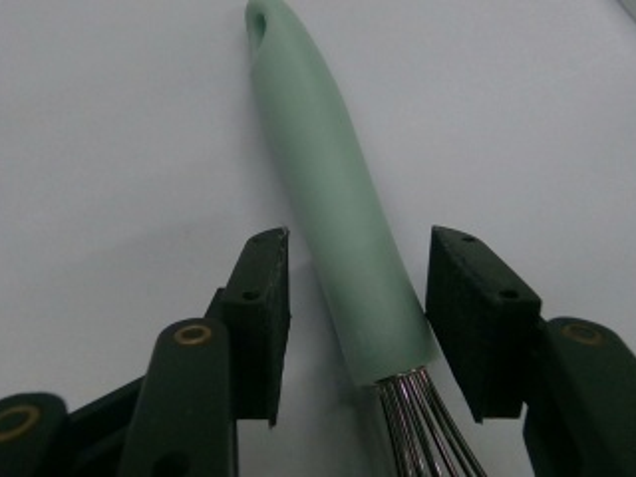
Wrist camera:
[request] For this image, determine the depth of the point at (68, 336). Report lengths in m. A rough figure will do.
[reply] 0.12 metres
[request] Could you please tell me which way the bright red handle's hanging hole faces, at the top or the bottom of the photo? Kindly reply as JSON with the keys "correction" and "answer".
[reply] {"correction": "The handle is pale green, not bright red.", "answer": "The end with the hole is at the top of the photo."}
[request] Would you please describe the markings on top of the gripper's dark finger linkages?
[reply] They have round, brass-coloured rings on them.
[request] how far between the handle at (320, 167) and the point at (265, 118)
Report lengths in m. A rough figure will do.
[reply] 0.03 metres
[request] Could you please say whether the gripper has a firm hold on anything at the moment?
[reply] No, the jaws are open on either side of the utensil and are not gripping it.
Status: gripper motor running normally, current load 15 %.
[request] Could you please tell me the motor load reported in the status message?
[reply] The reported motor load is 15 %.
